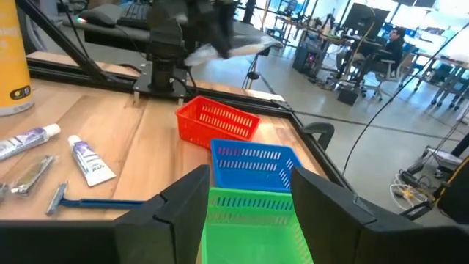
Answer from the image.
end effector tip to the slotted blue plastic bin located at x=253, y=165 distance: 33.3 cm
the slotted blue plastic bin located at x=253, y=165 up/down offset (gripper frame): down 15.3 cm
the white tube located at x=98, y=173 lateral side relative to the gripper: left
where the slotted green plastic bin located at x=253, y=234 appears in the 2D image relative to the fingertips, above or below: below
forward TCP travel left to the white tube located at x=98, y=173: 20.3 cm
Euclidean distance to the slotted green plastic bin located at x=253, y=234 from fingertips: 24.2 cm
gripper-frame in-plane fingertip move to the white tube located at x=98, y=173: left 20.5 cm, then down 11.8 cm
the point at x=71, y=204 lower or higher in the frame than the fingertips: lower
